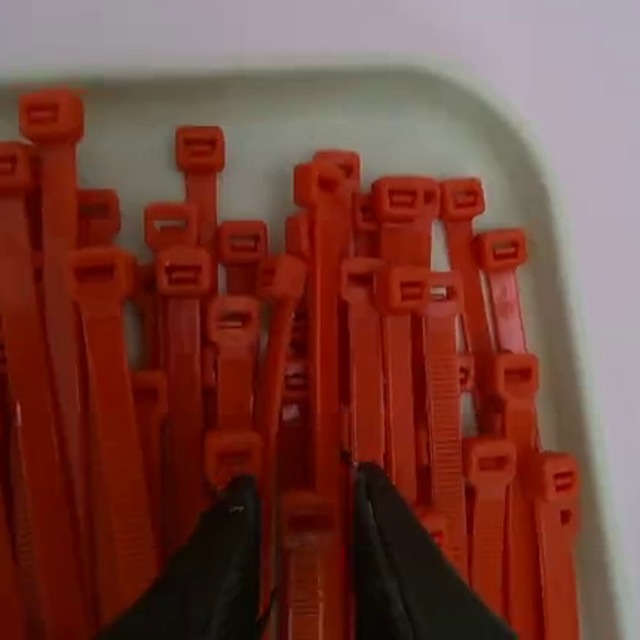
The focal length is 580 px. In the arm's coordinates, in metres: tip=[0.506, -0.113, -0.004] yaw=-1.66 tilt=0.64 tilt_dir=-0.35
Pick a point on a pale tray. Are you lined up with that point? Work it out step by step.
Pale tray: at (472, 112)
Where the gripper would land if it went straight down: (304, 494)
Offset right in the picture ≈ 0.037 m
Offset up in the picture ≈ 0.075 m
Picture right, in the arm's axes = (cos(yaw), sin(yaw)) = (cos(-1.66), sin(-1.66)) = (-0.089, -0.996)
Picture up, in the arm's axes = (-sin(yaw), cos(yaw)) = (0.996, -0.089)
Move = offset right × picture right + offset up × picture up = 0.037 × (-0.089, -0.996) + 0.075 × (0.996, -0.089) = (0.071, -0.044) m
Target = tip + move = (0.506, -0.113) + (0.071, -0.044) = (0.577, -0.157) m
Distance to move = √(0.071² + (-0.044)²) = 0.084 m
Lined up (within 0.02 m)? 0.084 ≥ 0.02, so no
